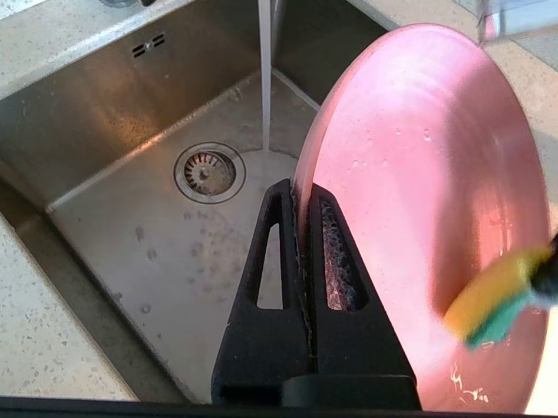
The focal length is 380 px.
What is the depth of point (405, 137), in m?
0.208
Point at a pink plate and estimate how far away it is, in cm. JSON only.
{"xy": [419, 152], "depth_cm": 21.5}
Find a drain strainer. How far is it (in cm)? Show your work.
Pixel: (210, 168)
Edge pixels: (174, 172), (244, 172)
Apparent size = 244 - 174 = 70 px
Real size ≈ 11.3 cm
Depth = focal length * real size / apparent size = 380 * 11.3 / 70 = 61.3 cm
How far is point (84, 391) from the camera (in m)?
0.286
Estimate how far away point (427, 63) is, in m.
0.191
